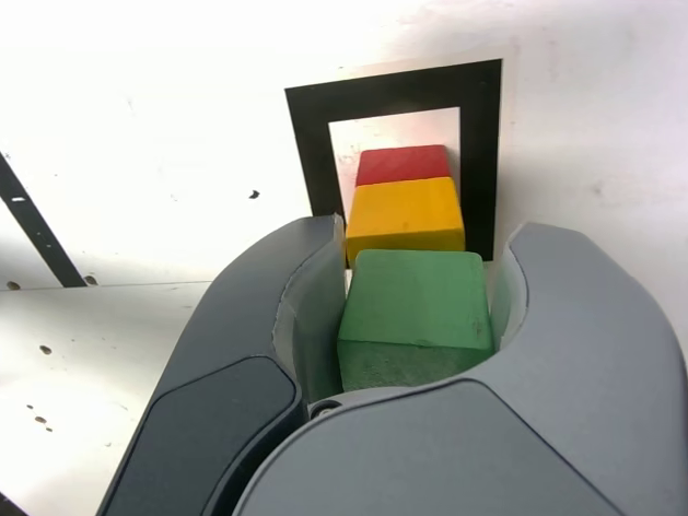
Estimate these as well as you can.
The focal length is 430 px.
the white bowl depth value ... not visible
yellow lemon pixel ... not in the image
